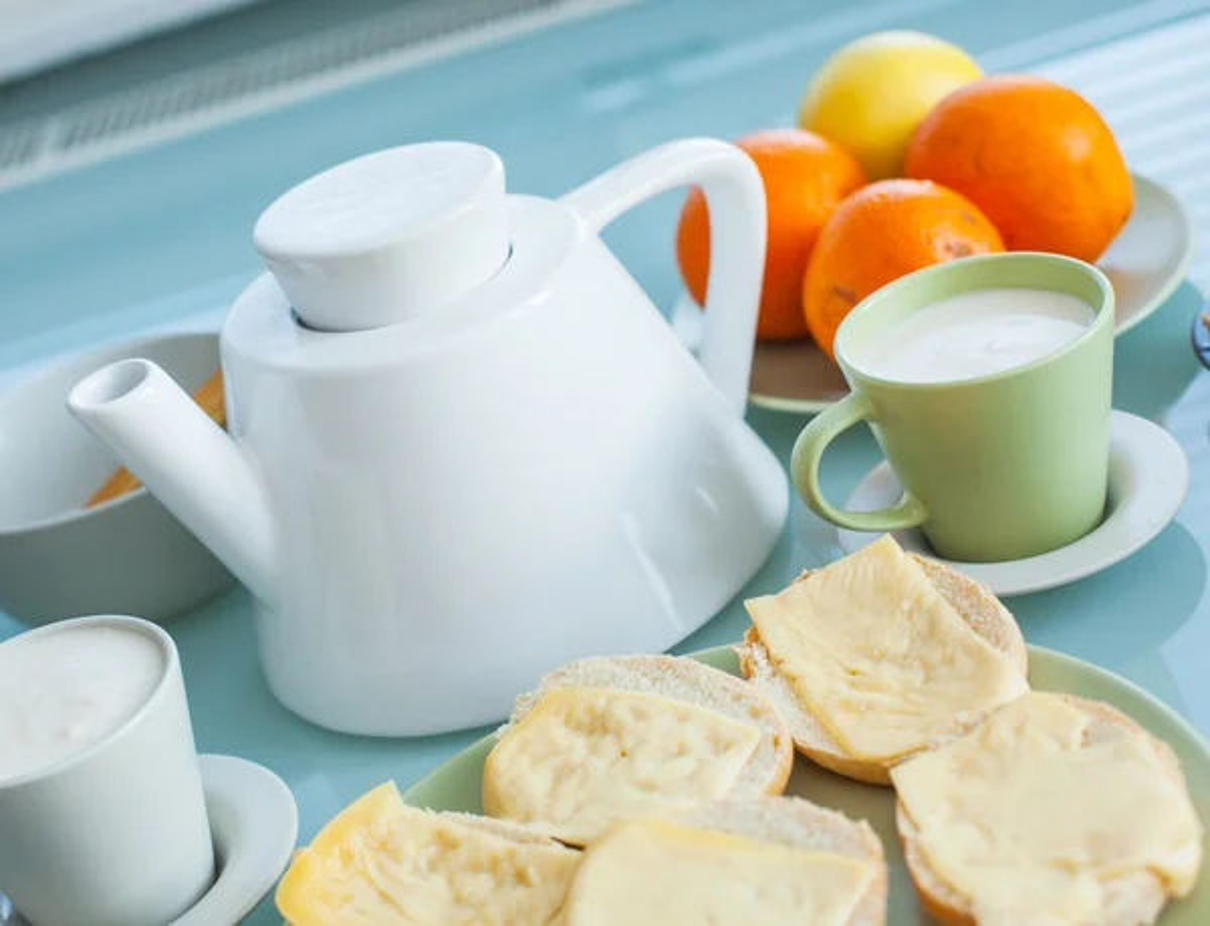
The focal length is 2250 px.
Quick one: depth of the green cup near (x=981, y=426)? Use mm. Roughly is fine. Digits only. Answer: 692
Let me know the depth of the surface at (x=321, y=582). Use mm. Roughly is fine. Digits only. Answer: 716
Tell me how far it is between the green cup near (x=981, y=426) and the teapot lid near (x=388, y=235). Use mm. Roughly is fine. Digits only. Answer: 191
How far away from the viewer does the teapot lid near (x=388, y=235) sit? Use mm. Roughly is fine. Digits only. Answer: 685
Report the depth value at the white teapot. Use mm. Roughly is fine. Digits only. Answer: 692
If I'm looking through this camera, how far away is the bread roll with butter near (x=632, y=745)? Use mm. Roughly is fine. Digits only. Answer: 657
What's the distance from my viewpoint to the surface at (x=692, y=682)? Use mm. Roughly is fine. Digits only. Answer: 684
